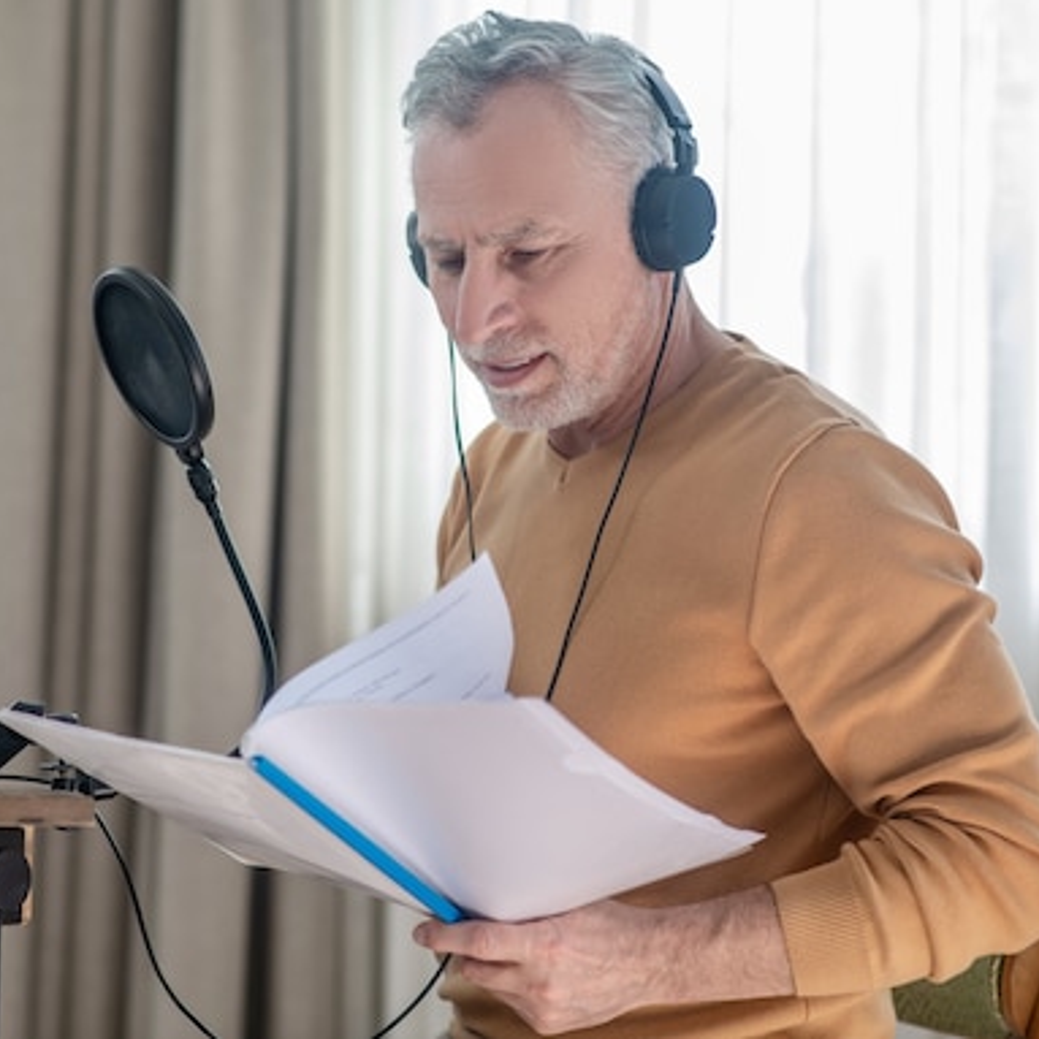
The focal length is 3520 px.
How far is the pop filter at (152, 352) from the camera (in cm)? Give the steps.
Opposite edges: (107, 270), (200, 457)
Physical span: about 14.3 cm
Span in the image = sqrt((200 - 107)^2 + (457 - 270)^2) = 209 px
Depth = focal length * physical span / span in the image = 3520 * 14.3 / 209 = 240.8 cm
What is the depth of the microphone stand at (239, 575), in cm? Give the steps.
Opposite edges: (193, 447), (275, 692)
Physical span: about 17.7 cm
Span in the image = sqrt((275 - 193)^2 + (692 - 447)^2) = 258 px
Depth = focal length * physical span / span in the image = 3520 * 17.7 / 258 = 241.5 cm
